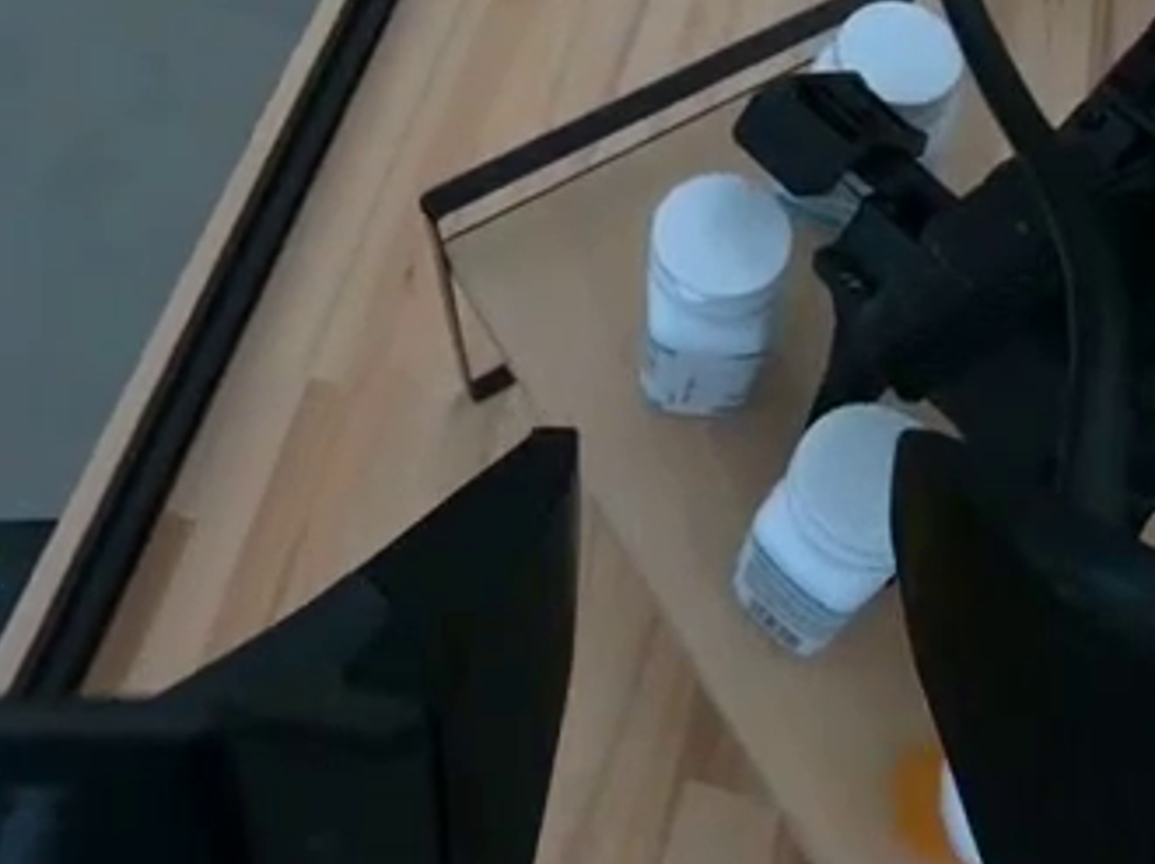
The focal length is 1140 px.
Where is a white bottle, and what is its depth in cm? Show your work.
Position in the image: (719, 218)
Edges: (649, 290), (775, 300)
Apparent size = √((775 − 649)² + (300 − 290)²) = 126 px
Actual size ≈ 3.5 cm
Depth = focal length × actual size / apparent size = 1140 × 3.5 / 126 = 31.7 cm
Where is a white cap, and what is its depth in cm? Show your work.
Position in the image: (897, 50)
Edges: (855, 14), (951, 90)
Apparent size = √((951 − 855)² + (90 − 14)²) = 122 px
Actual size ≈ 3.8 cm
Depth = focal length × actual size / apparent size = 1140 × 3.8 / 122 = 35.5 cm
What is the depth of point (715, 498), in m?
0.365
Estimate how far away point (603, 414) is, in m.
0.375
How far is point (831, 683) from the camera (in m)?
0.343
